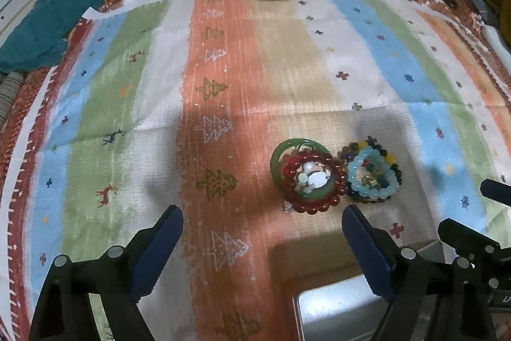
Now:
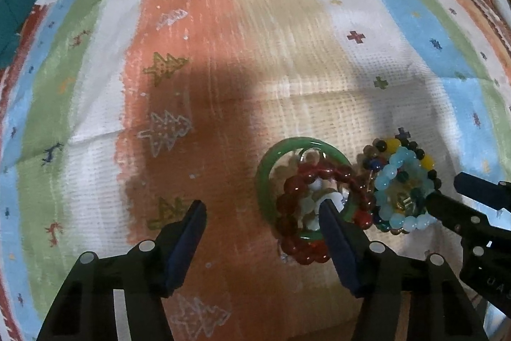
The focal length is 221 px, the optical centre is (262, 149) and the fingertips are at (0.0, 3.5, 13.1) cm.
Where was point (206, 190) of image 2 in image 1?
[238, 165]
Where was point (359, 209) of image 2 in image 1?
[337, 183]
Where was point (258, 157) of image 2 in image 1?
[273, 148]
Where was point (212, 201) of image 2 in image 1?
[241, 172]
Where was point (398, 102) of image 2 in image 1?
[369, 118]
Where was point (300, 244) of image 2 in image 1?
[298, 198]
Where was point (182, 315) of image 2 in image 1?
[213, 247]
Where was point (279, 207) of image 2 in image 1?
[284, 178]
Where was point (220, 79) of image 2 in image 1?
[249, 100]
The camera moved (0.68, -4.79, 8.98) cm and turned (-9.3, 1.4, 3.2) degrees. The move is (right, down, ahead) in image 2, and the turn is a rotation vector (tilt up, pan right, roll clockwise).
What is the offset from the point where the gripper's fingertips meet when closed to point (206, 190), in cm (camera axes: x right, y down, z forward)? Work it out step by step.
In image 1: (238, 165)
Lens distortion: small
Without the rotation = (238, 165) rotated by (9.3, -1.4, -3.2) degrees = (232, 131)
Parallax in y = 131 - 190 = -59 px
Pixels from centre = 131 - 149 = -18 px
Depth = (focal length × move down - pixels from centre × move ahead) / parallax = (221 × (-4.79) - (-18) × 8.98) / (-59) = (-1058.59 - (-161.64)) / (-59) = -896.95 / (-59) = 15.2 cm
Right of the camera ≈ -4.0 cm
Down from the camera ≈ 3.0 cm
From the fingertips = (right, down, depth) - fingertips = (-4.0, 3.0, 15.2) - (0.0, 3.5, 13.1) = (-4.0, -0.5, 2.1) cm
Would the fingertips close on that exact spot? no
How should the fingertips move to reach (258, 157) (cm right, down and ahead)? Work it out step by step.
In image 1: (273, 148)
Lens distortion: small
Without the rotation = (273, 148) rotated by (9.3, -1.4, -3.2) degrees = (267, 111)
Parallax in y = 111 - 157 = -46 px
Pixels from centre = 111 - 149 = -38 px
Depth = (focal length × move down - pixels from centre × move ahead) / parallax = (221 × (-4.79) - (-38) × 8.98) / (-46) = (-1058.59 - (-341.24)) / (-46) = -717.35 / (-46) = 15.6 cm
Right of the camera = (x - centre x) × depth / focal length = (258 - 262) × 15.6 / 221 = -0.3 cm
Down from the camera = (y - centre y) × depth / focal length = (157 - 149) × 15.6 / 221 = 0.6 cm
From the fingertips = (right, down, depth) - fingertips = (-0.3, 0.6, 15.6) - (0.0, 3.5, 13.1) = (-0.3, -2.9, 2.5) cm
Would the fingertips close on that exact spot? no
